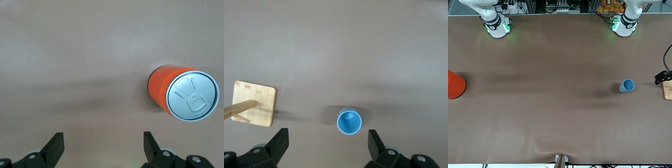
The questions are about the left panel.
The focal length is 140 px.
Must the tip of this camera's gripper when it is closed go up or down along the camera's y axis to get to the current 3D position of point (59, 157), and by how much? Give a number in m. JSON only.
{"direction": "down", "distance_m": 0.022}

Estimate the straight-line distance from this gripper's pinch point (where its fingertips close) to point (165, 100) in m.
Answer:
0.320

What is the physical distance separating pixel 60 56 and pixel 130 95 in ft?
1.175

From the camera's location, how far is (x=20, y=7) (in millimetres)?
565

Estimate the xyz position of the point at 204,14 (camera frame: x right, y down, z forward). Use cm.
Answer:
(38.1, -29.1, 55.8)

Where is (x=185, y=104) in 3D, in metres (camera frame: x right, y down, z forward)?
(0.231, 0.064, 0.428)

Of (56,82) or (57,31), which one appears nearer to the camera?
(57,31)

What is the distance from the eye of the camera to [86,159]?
2.271 ft

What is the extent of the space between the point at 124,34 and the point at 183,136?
0.559m

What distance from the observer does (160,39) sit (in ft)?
1.899

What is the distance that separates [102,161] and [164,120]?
37.4cm

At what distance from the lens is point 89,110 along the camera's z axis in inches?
25.30

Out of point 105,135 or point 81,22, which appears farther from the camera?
point 105,135

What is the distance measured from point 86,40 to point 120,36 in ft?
0.475

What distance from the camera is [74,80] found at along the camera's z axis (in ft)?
2.029

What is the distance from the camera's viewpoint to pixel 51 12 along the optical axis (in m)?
0.567

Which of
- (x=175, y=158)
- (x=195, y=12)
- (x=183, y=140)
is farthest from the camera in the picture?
(x=183, y=140)

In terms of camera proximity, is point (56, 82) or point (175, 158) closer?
point (175, 158)

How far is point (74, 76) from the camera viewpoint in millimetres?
616

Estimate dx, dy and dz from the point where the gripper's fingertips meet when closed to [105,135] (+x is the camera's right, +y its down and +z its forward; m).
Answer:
(-0.025, 0.192, 0.501)

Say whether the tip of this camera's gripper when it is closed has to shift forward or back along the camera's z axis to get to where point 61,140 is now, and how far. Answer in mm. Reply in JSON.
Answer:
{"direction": "back", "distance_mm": 21}

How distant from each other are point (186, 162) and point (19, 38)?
2.371 ft

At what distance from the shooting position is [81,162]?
69.5 centimetres

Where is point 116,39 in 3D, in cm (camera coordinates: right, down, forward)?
(1.5, -19.3, 58.3)

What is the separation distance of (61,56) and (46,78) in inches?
4.88

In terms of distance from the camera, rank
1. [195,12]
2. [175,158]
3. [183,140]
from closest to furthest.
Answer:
[175,158] → [195,12] → [183,140]

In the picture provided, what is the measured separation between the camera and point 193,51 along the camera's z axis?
0.585m
